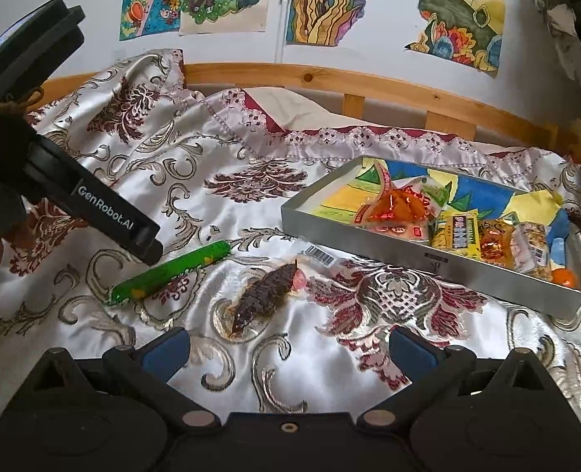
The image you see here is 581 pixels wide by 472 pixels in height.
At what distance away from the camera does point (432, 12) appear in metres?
0.538

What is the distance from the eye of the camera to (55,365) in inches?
2.53

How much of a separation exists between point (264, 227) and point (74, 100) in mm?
377

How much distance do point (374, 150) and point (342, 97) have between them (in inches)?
6.80

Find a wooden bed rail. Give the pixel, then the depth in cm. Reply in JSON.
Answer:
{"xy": [327, 78], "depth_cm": 63.2}

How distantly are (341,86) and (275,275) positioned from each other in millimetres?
542

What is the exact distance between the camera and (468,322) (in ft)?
0.711

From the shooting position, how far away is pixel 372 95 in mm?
624

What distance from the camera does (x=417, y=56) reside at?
1.982 feet

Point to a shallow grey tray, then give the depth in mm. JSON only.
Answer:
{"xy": [409, 255], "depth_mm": 290}

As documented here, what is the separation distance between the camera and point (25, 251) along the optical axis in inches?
9.41

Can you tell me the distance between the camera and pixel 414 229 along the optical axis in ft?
1.081

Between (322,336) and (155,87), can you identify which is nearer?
(322,336)

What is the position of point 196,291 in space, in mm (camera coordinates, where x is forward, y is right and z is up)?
(235, -75, -43)

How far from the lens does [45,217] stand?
0.287 meters

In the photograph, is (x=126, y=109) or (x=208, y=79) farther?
(x=208, y=79)

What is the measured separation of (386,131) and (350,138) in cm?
7.5

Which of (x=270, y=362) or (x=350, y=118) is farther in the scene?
(x=350, y=118)

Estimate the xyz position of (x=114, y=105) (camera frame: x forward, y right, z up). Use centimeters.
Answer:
(48.0, -33.0, 25.2)
